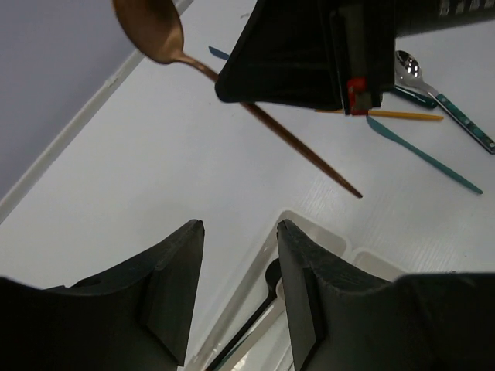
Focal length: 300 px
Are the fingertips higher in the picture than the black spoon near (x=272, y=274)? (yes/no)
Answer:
Yes.
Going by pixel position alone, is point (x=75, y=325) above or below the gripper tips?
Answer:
In the picture, point (x=75, y=325) is below the gripper tips.
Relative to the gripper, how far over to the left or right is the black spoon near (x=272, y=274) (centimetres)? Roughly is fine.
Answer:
From here, 3 centimetres to the right.
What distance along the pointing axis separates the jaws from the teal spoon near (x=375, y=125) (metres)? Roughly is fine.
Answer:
0.29 metres from the fingertips.
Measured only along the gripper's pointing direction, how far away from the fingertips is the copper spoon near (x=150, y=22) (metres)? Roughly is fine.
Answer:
0.08 metres or so.
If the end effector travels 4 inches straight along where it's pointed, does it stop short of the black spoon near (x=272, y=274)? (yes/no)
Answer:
No
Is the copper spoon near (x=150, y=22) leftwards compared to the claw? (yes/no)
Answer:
Yes
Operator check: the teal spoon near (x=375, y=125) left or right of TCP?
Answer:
Right!
